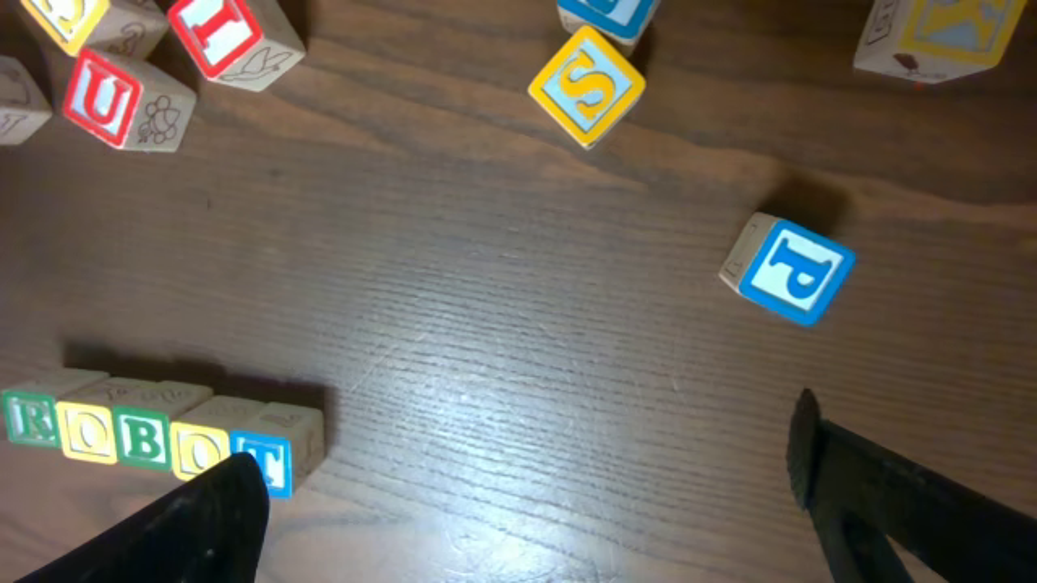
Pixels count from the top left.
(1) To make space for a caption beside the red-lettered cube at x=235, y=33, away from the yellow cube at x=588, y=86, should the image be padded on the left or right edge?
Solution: Left.
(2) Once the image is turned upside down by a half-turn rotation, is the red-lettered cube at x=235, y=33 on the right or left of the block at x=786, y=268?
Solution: Right.
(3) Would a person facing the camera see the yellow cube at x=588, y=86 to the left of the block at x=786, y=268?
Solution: No.
